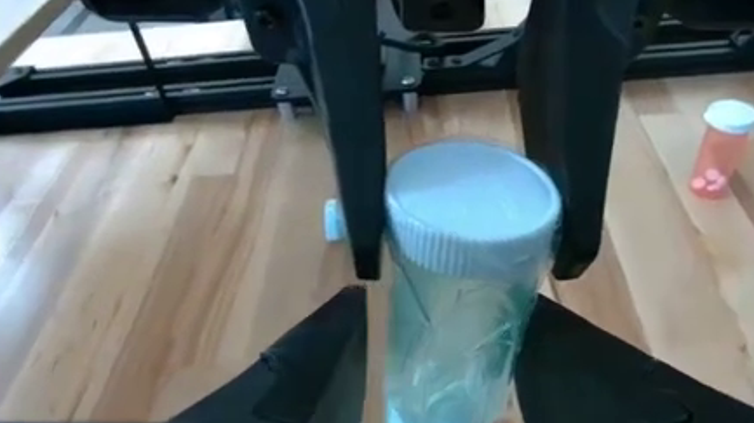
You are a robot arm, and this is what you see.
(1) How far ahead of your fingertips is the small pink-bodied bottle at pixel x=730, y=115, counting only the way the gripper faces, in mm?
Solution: about 240 millimeters
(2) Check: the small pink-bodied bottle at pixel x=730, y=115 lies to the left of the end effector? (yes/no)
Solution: no
